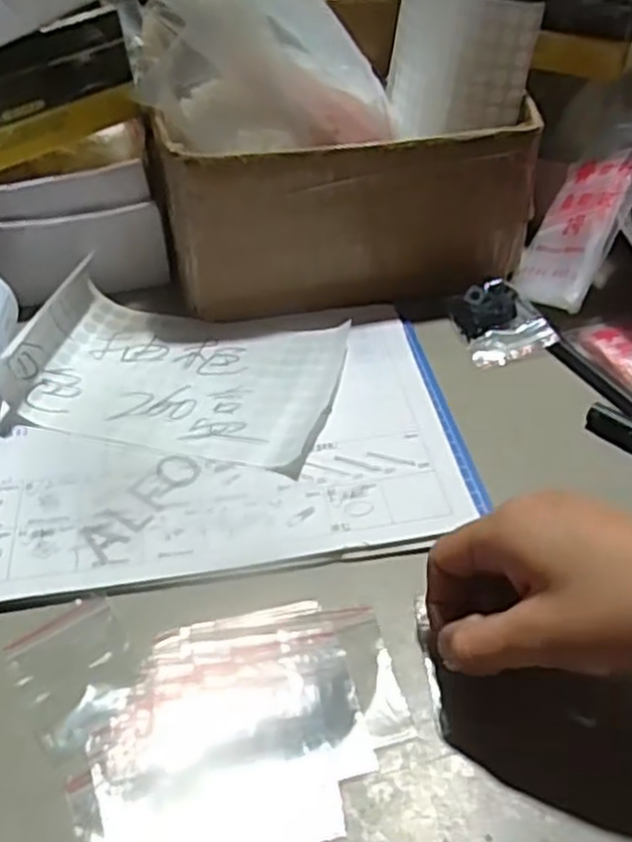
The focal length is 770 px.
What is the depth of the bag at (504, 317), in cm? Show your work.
Endpoints: (483, 282), (522, 359)
Actual size ≈ 5.8 cm
Size in pixels = √((522 − 483)² + (359 − 282)²) = 86 px
Distance = focal length × actual size / size in pixels = 770 × 5.8 / 86 = 51.9 cm
